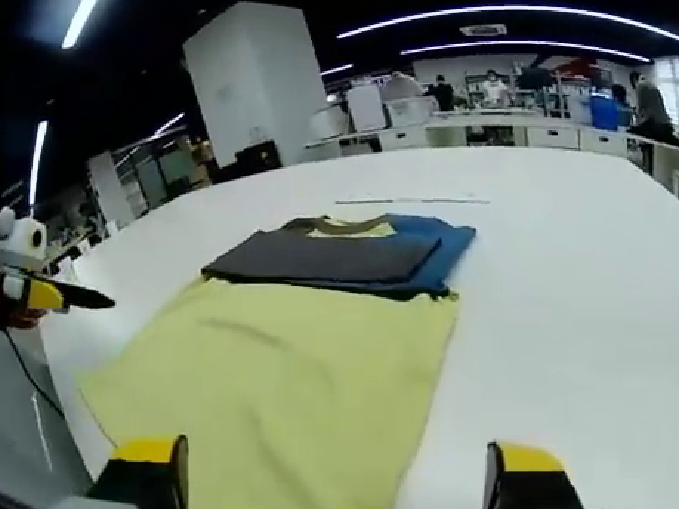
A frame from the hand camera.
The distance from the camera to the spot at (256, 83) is 100 inches.
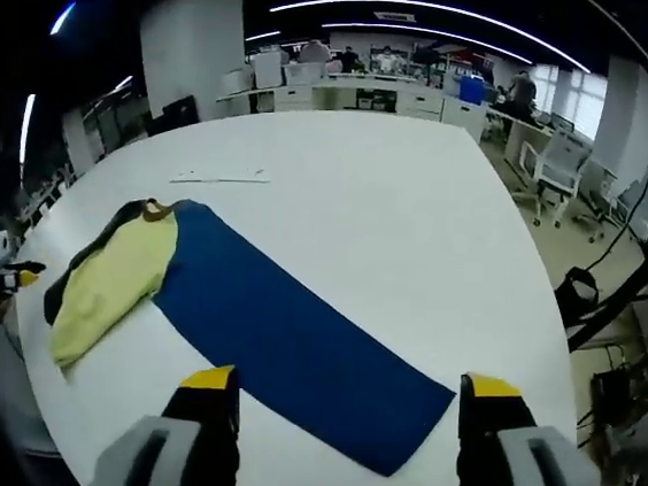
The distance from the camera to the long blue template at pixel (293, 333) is 8 inches.
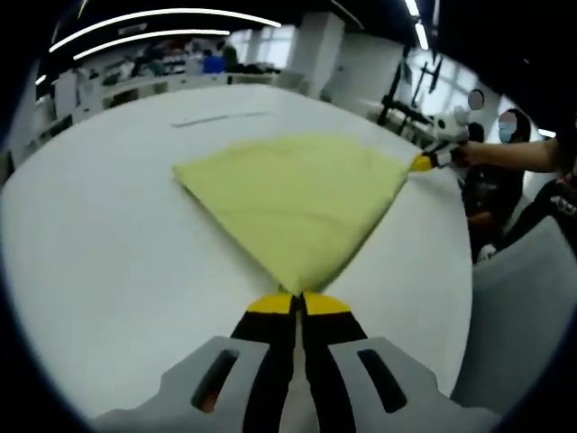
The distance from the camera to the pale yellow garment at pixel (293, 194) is 8 inches.
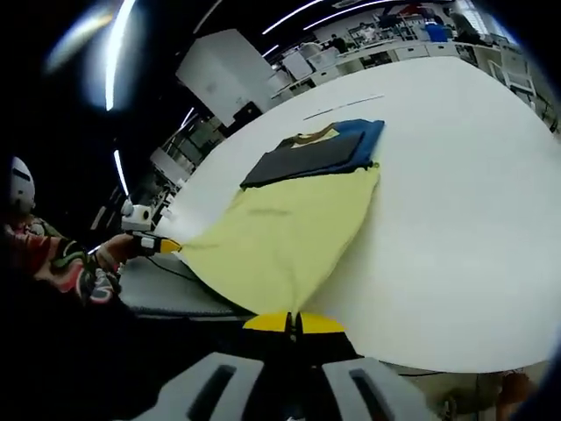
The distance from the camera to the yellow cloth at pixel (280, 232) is 9 inches.
